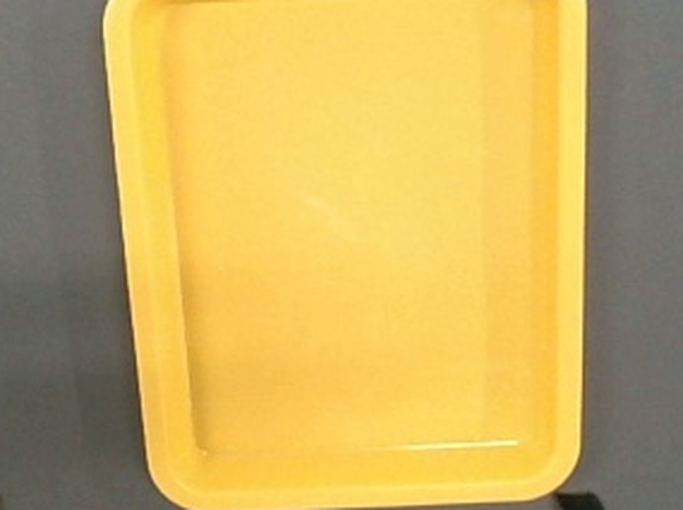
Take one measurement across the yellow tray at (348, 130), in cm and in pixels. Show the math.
Real size ~ 26.3 cm
Opposite edges: (126, 240), (581, 220)
Size in the image = sqrt((581 - 126)**2 + (240 - 220)**2) = 455 px
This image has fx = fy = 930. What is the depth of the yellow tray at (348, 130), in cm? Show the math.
Depth = focal length * real size / size in the image = 930 * 26.3 / 455 = 53.8 cm
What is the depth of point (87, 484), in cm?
60.5
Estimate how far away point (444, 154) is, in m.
0.550
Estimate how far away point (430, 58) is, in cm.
53.8
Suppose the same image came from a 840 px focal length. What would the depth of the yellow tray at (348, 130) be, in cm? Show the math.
Depth = focal length * real size / size in the image = 840 * 26.3 / 455 = 48.6 cm
